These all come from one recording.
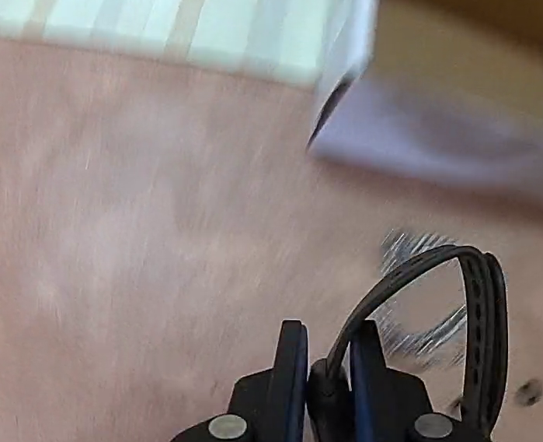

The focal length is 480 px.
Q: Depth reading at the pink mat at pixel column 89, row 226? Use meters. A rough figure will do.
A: ~0.21 m
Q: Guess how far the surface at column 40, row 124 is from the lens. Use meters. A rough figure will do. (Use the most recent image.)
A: ~0.22 m
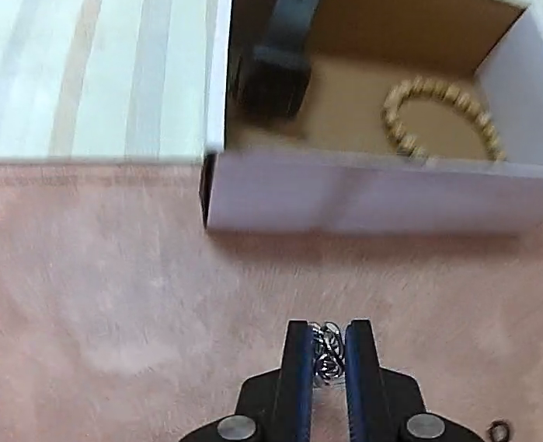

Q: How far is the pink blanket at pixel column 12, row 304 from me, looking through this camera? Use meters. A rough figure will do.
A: ~0.19 m
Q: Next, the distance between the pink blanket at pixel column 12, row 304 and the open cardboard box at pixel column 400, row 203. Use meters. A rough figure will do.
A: ~0.18 m
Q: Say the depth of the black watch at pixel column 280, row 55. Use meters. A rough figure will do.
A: ~0.21 m
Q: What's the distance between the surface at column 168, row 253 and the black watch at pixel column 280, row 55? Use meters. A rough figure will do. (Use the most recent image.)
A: ~0.10 m
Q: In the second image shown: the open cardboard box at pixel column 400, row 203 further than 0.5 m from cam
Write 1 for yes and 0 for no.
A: 0
